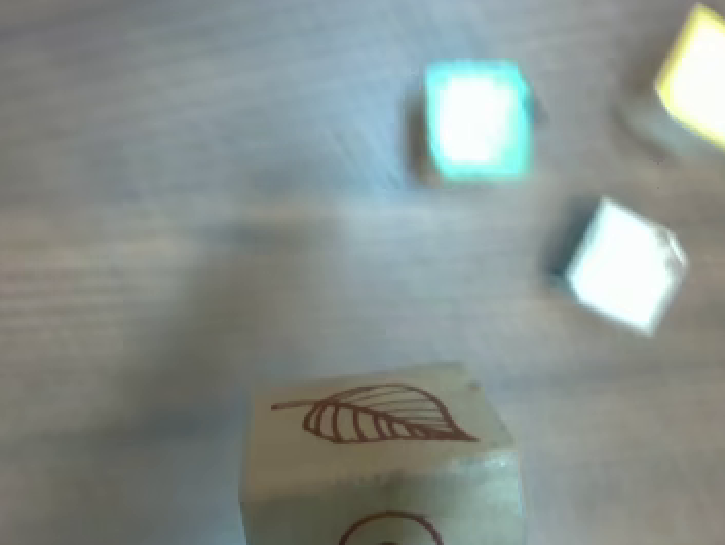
[request] What is the distance between the teal cube at 479,95 and the pale block at 383,492, measured point to point?
[reply] The vector from the teal cube at 479,95 to the pale block at 383,492 has a length of 16.4 centimeters.
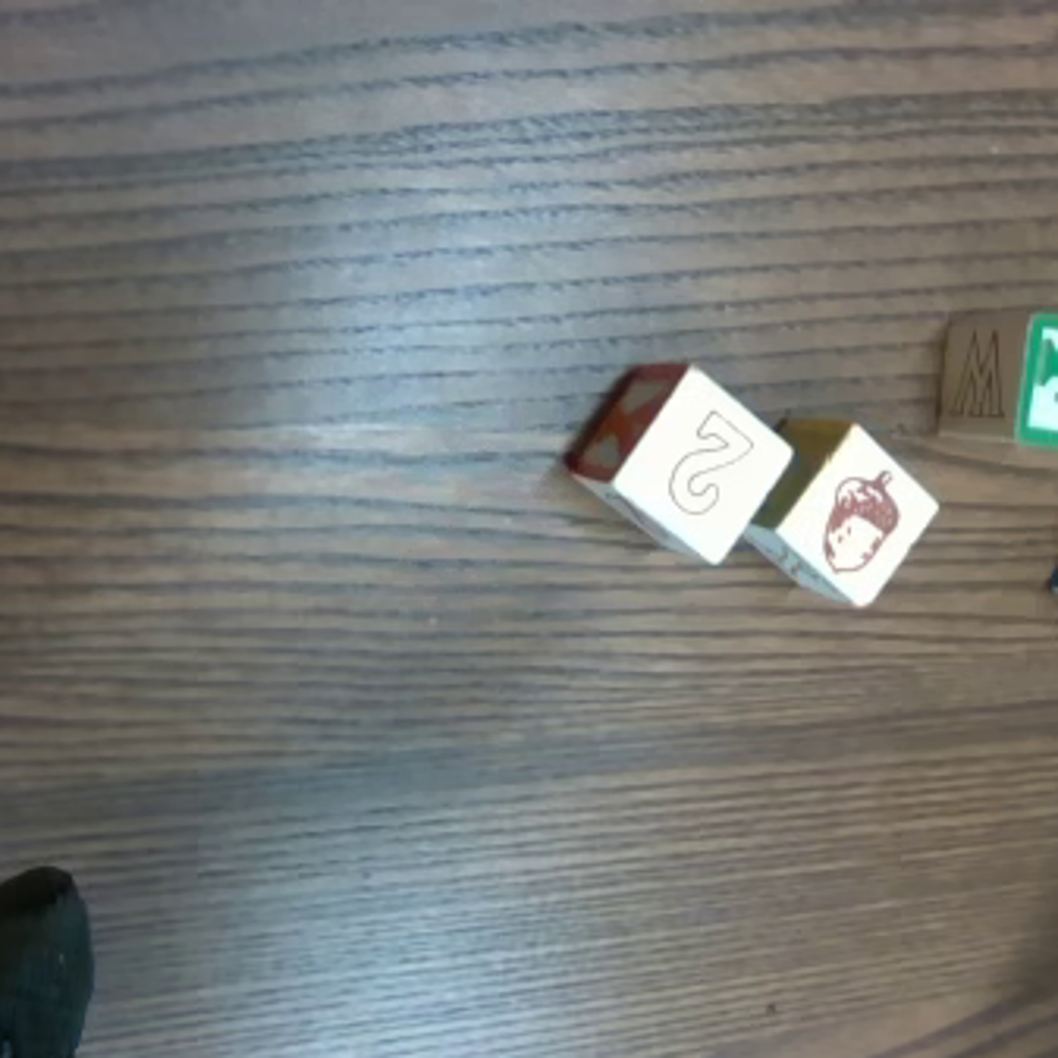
[request] What is the distance between the pale block at 846,516 and the animal block at 679,456, measured point to point?
[reply] The vector from the pale block at 846,516 to the animal block at 679,456 has a length of 4.2 centimeters.
